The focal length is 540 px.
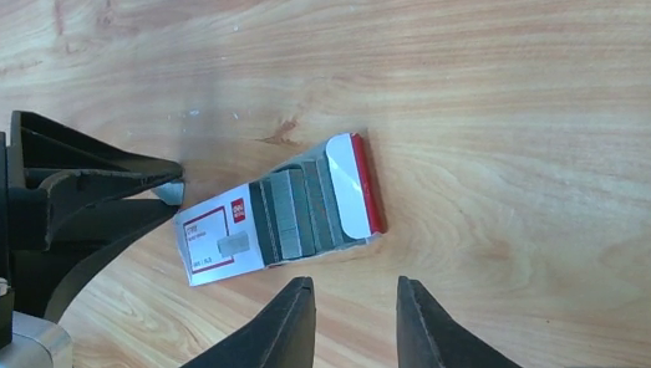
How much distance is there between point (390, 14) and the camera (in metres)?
0.189

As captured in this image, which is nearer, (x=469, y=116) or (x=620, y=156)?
(x=620, y=156)

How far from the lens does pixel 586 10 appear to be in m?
0.140

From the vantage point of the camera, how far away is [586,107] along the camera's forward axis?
0.141m

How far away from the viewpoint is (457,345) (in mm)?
90

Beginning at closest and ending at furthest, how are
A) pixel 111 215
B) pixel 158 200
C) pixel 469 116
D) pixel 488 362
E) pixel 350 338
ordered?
pixel 488 362, pixel 469 116, pixel 350 338, pixel 111 215, pixel 158 200

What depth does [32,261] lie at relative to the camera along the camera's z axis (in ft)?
0.722

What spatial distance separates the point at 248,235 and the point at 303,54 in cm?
8.0

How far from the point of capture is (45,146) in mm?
246

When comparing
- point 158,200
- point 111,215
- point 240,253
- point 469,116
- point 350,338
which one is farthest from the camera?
point 158,200

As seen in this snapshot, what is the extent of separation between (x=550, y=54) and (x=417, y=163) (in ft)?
0.180

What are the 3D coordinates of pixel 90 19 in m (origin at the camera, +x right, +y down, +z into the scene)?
(-0.159, -0.111, 0.379)

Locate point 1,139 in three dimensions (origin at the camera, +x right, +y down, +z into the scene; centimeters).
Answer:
(-14.4, -1.9, 24.8)

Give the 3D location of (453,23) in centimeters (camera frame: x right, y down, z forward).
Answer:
(4.1, -5.1, 17.1)

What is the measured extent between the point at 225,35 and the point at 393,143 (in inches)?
4.59

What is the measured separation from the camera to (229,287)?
0.884 feet

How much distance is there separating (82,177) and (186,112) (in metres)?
0.085

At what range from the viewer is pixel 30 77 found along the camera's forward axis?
19.02 inches

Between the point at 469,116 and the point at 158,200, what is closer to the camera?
the point at 469,116

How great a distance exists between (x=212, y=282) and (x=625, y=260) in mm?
205

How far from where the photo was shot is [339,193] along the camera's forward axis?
0.630 feet

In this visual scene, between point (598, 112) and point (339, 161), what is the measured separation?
3.40 inches
